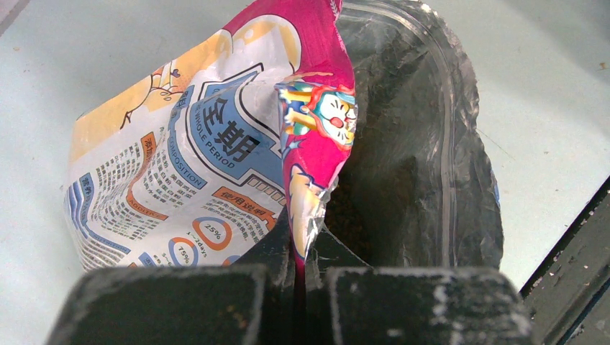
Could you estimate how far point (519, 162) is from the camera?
~14.2 inches
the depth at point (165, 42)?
~15.4 inches
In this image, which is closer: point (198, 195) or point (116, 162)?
point (198, 195)
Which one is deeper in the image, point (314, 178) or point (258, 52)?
point (258, 52)
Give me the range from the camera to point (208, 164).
~5.9 inches
